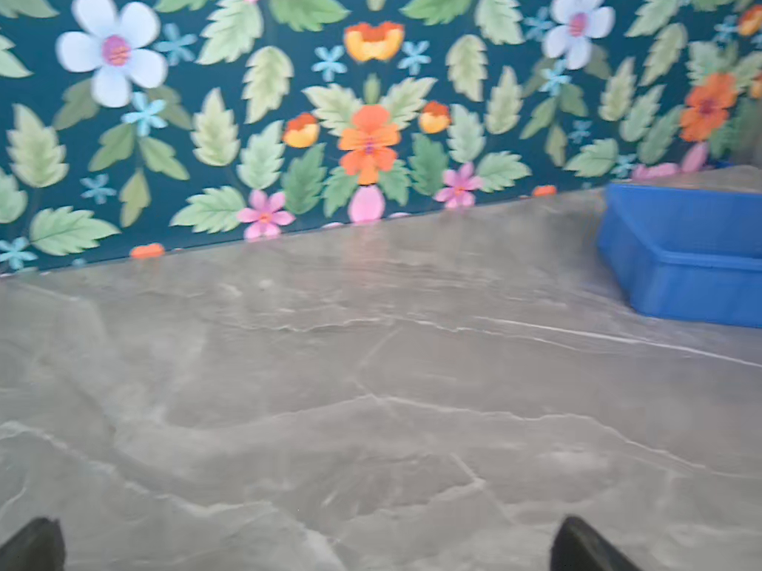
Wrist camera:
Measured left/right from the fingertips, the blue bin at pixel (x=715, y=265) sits 32.0 centimeters to the right.
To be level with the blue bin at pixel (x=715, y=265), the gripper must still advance 28.2 centimeters.
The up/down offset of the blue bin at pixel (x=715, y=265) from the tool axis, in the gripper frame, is 9.1 centimeters down.
